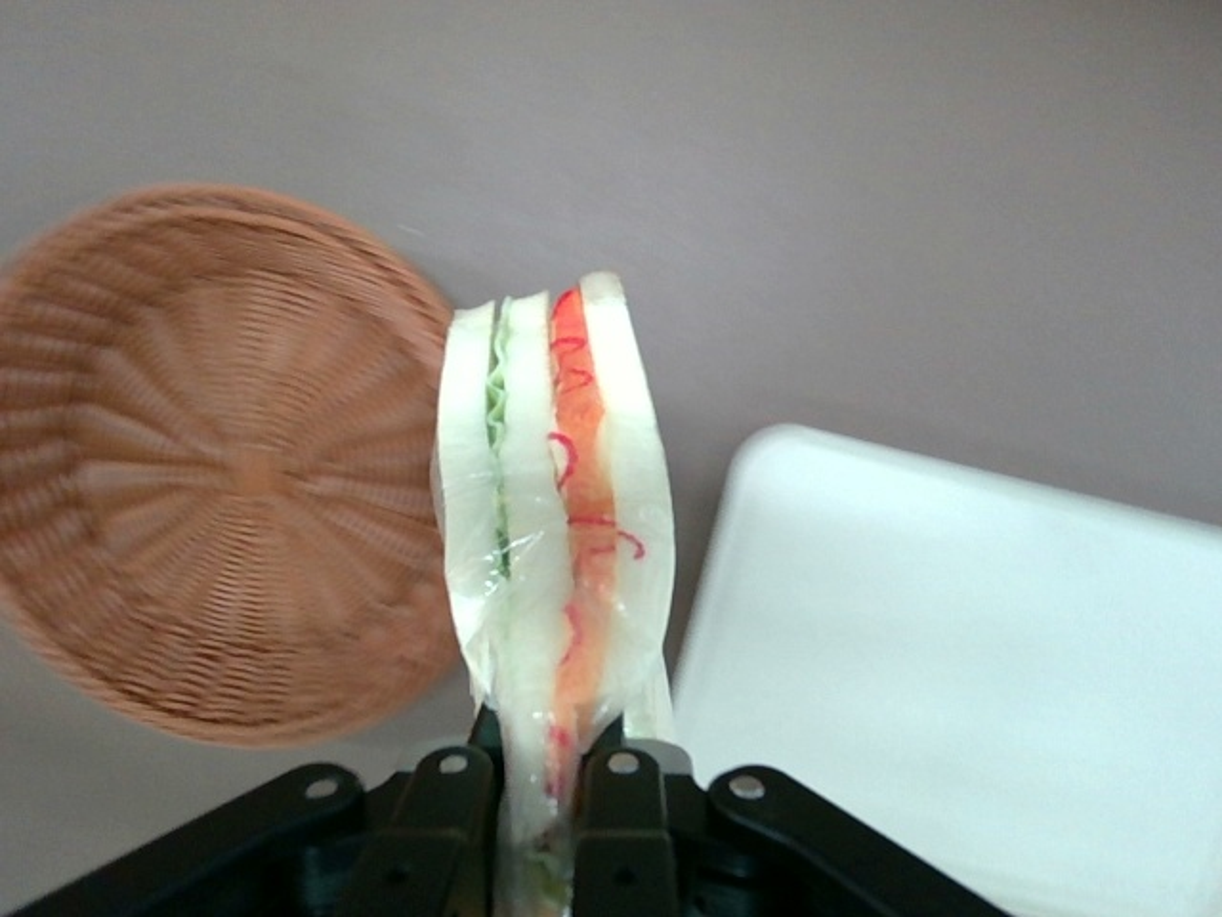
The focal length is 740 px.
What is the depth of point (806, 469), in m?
0.430
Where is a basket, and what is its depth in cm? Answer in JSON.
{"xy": [201, 461], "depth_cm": 41.9}
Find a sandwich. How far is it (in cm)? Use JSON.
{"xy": [558, 533], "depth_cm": 13.8}
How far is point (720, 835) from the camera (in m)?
0.106
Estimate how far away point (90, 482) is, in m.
0.421
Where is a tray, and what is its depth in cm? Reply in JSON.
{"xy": [953, 671], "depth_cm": 44.8}
